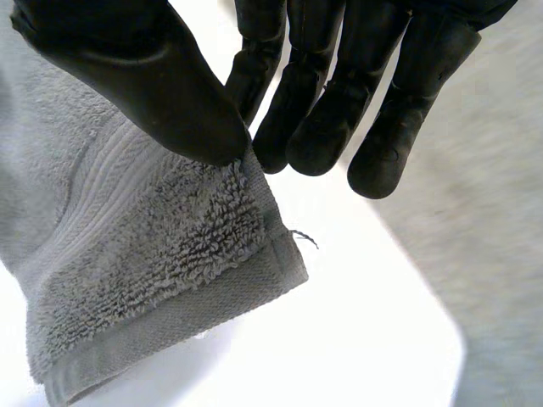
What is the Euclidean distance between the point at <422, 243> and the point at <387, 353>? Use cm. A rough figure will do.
22 cm
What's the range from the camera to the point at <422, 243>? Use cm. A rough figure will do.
66 cm
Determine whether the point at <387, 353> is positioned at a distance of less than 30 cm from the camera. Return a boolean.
false
